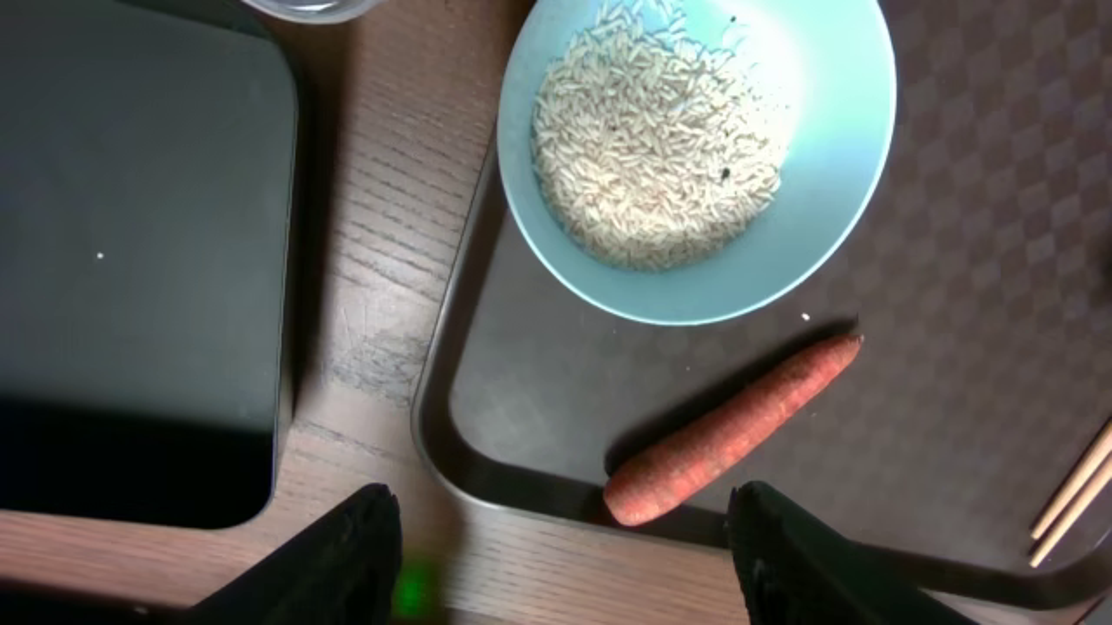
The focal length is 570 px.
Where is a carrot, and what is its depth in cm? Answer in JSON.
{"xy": [666, 474], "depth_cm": 24.2}
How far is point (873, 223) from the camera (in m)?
0.232
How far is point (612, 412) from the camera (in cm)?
25.6
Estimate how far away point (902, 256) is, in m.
0.240
